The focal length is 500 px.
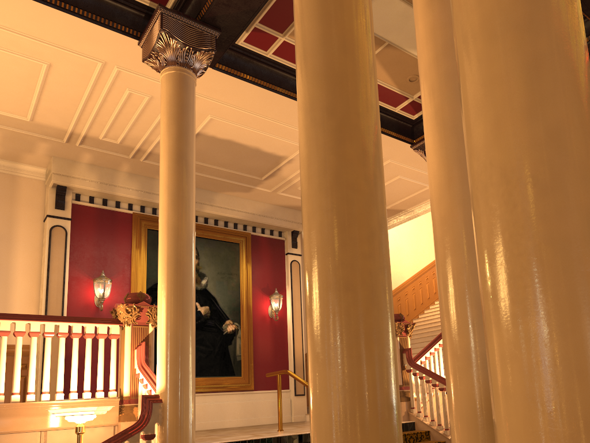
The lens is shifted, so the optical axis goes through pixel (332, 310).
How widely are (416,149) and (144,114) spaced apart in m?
4.21

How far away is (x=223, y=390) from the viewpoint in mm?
10075

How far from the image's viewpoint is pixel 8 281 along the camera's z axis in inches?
329

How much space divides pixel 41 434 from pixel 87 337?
1061 mm

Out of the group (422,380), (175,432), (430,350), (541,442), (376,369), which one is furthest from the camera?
(430,350)

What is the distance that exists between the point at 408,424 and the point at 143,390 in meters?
4.15

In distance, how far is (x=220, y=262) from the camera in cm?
1056

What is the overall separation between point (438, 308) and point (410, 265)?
4.94ft

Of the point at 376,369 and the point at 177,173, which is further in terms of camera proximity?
the point at 177,173

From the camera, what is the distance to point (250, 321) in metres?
10.7

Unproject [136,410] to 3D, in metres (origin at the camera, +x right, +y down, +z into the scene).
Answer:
(-2.17, 1.10, 5.53)

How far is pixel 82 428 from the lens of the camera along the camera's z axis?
15.1 ft

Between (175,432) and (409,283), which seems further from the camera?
(409,283)

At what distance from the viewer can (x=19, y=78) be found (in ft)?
21.5

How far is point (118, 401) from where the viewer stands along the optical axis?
18.0 ft

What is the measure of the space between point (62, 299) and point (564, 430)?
29.5 ft

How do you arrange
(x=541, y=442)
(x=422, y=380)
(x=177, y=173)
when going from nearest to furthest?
(x=541, y=442) → (x=177, y=173) → (x=422, y=380)

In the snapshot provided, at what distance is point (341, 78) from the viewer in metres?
1.99

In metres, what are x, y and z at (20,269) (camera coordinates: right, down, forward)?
(-5.33, -0.71, 8.49)

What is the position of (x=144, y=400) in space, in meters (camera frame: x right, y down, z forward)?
(-1.70, 0.80, 4.50)

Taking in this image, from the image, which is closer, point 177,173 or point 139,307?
point 177,173

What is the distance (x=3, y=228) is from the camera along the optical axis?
8.45 meters

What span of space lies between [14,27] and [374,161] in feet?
19.5
